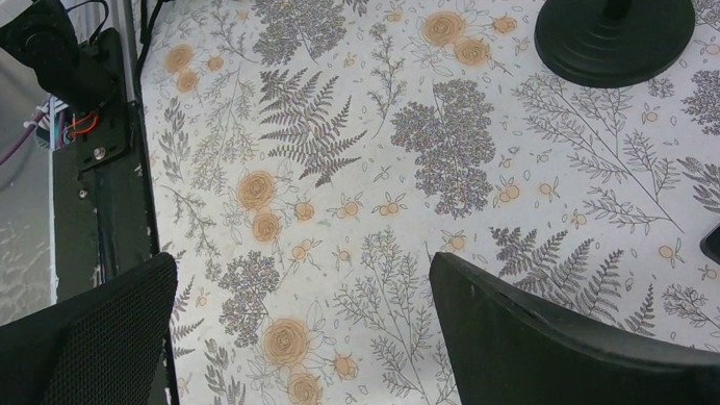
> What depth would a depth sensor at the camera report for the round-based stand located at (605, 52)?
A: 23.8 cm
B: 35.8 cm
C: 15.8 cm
B
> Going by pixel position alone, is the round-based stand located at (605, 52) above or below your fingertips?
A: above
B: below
A
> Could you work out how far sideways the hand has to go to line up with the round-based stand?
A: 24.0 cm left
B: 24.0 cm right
B
